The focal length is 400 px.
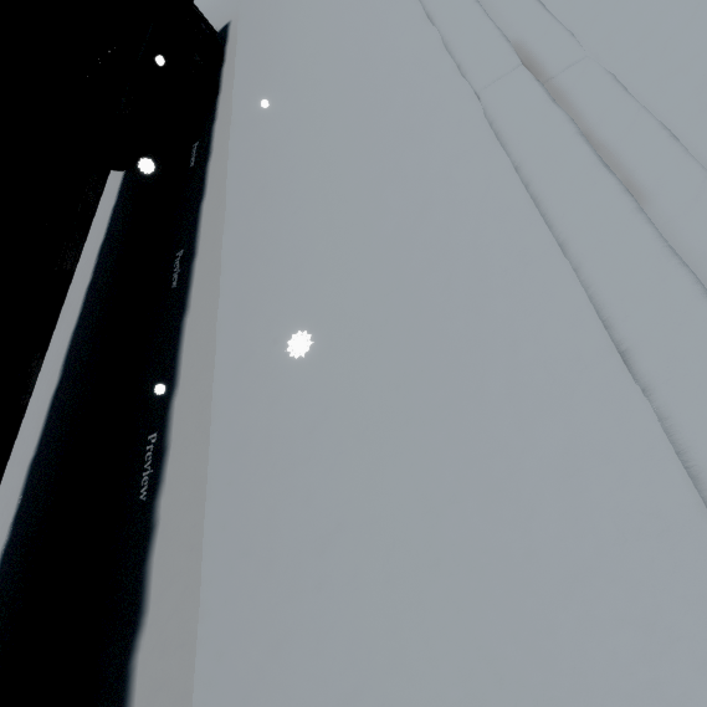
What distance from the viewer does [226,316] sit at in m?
3.32

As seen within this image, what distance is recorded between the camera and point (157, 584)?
3.27 meters

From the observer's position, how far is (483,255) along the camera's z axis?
2176 millimetres

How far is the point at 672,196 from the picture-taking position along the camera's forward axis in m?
1.91

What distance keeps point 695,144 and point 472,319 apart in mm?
1514

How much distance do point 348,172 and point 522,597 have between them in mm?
2984

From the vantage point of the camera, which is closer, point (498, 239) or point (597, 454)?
point (597, 454)

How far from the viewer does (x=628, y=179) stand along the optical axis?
2.07m

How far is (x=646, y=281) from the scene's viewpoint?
1.64m

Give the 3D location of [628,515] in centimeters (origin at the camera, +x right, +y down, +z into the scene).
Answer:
(99, 58, 142)

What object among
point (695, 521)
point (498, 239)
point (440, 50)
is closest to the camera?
point (695, 521)

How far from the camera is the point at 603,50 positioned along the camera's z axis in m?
2.58

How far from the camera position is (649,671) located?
4.14 feet

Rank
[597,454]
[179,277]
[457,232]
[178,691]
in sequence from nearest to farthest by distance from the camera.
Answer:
1. [597,454]
2. [457,232]
3. [178,691]
4. [179,277]

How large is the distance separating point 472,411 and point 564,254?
2.97ft

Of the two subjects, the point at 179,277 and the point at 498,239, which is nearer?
the point at 498,239

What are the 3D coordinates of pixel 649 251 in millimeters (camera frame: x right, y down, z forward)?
(1293, -447, 1676)

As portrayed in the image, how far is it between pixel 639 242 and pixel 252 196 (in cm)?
327

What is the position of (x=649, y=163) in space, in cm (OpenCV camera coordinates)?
(158, -102, 204)

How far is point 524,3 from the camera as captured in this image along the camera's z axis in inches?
121

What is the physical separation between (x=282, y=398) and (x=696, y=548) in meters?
2.09

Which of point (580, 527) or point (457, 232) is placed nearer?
point (580, 527)

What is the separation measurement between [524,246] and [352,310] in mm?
1087
